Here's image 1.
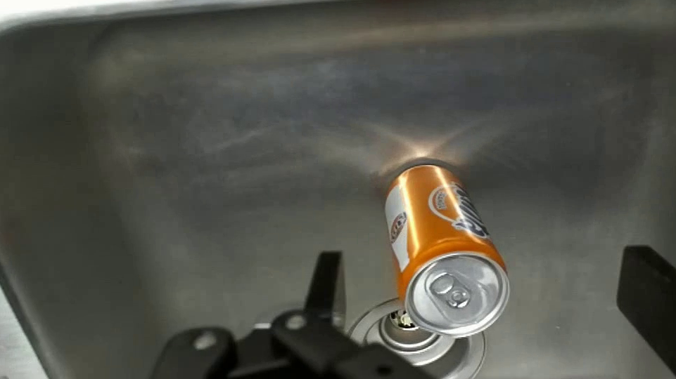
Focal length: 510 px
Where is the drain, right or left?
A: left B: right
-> B
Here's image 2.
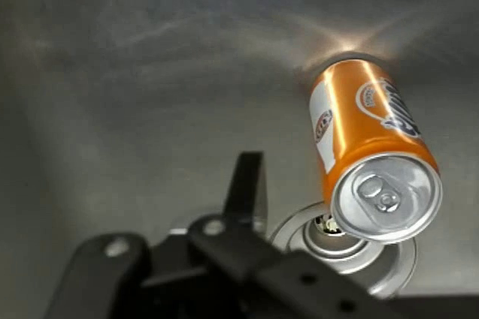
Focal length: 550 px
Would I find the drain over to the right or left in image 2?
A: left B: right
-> B
